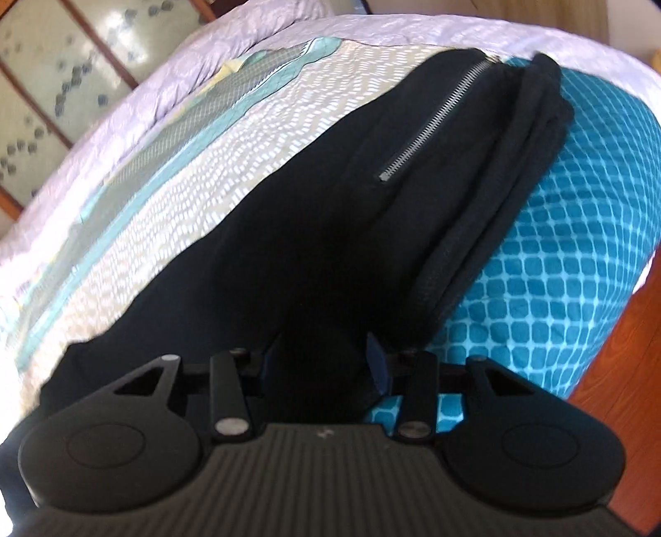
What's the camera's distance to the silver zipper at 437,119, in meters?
0.176 meters

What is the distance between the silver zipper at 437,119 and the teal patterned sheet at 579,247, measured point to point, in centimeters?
11.8 centimeters

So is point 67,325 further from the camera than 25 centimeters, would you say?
Yes

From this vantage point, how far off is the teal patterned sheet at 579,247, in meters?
0.119 meters

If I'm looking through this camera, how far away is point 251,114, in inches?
16.1 inches

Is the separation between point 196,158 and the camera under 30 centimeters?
No

